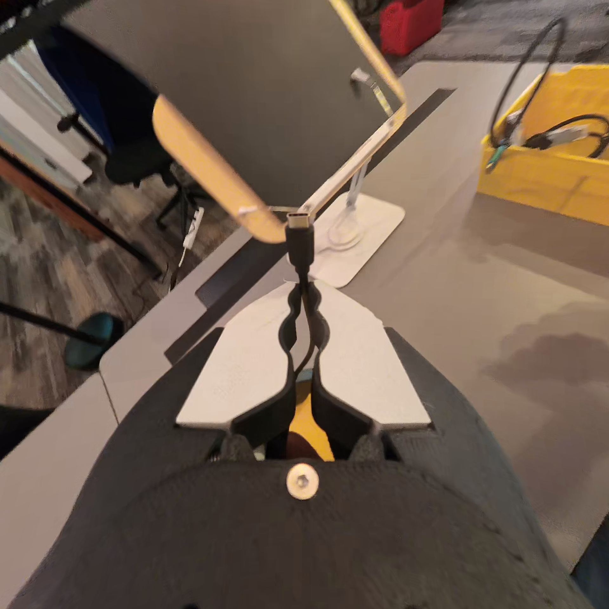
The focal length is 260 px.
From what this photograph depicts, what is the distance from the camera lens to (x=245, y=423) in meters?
0.06

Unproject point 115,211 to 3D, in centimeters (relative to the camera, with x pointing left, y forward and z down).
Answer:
(185.3, 250.2, -91.5)

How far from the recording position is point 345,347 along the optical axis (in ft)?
0.28

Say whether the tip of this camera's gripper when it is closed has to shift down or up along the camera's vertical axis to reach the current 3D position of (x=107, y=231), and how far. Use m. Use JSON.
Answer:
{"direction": "up", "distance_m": 0.458}

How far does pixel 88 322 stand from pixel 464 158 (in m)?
2.11

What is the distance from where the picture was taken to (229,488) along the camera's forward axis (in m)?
0.05

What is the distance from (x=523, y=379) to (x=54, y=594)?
0.45 meters

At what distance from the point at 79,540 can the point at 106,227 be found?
2.08m

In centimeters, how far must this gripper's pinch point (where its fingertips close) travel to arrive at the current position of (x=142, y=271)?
214.4

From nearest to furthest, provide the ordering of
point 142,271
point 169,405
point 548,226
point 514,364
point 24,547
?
1. point 169,405
2. point 514,364
3. point 548,226
4. point 24,547
5. point 142,271

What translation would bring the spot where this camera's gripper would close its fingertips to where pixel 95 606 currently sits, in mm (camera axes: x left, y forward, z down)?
(30, -107, 53)

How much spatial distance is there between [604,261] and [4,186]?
6.75 meters

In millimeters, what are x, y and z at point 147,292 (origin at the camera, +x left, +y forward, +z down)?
(1079, 1762, -84)

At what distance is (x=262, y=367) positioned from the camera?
0.08m

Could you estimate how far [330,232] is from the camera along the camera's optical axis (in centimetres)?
54.7

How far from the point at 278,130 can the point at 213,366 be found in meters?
0.38

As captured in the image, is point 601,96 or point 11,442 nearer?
point 601,96

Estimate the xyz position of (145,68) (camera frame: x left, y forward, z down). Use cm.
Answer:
(19.9, 32.0, -29.5)

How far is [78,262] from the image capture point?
2.25 metres

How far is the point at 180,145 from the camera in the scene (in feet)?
1.07

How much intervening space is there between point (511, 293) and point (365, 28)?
3.47 metres

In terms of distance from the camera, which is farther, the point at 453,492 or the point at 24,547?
the point at 24,547

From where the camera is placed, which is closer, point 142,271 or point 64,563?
point 64,563

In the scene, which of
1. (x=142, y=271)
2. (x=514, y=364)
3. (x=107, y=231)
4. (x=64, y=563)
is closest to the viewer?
(x=64, y=563)

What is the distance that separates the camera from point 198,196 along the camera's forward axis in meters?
1.83

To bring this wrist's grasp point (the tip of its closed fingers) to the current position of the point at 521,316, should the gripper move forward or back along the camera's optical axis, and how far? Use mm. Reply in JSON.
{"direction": "forward", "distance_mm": 228}

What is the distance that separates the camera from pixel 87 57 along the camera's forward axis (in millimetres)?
1395
